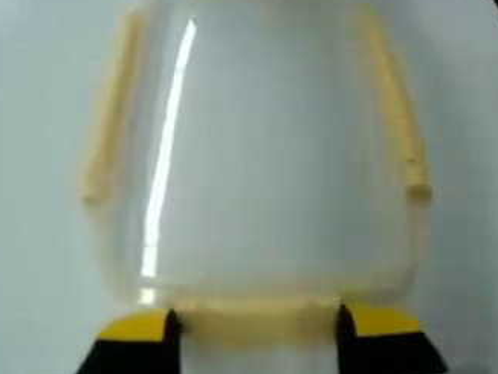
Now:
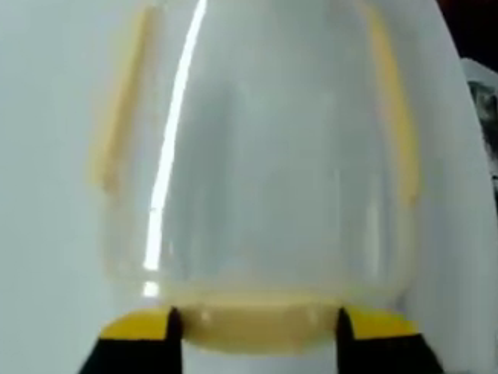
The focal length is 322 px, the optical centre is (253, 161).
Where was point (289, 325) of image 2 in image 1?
moved
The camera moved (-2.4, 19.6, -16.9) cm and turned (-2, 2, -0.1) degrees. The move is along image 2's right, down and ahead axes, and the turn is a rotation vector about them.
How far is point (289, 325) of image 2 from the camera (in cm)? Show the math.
Match in image 1: it moved, so can't triangulate
Depth by eye ≈ 10.9 cm
